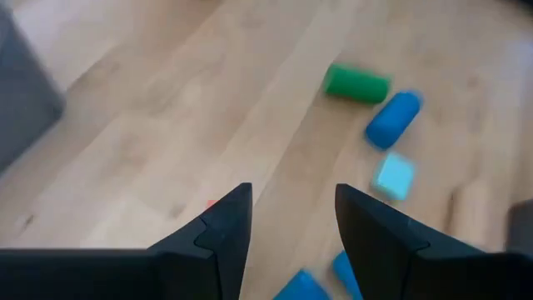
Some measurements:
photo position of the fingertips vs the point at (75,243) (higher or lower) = Higher
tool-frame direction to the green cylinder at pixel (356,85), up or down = Up
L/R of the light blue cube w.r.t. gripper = Right
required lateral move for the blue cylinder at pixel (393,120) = Right
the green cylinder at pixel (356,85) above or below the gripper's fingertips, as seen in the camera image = Above
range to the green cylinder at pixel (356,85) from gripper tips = 19.3 centimetres
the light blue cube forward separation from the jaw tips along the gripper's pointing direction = 12.5 centimetres
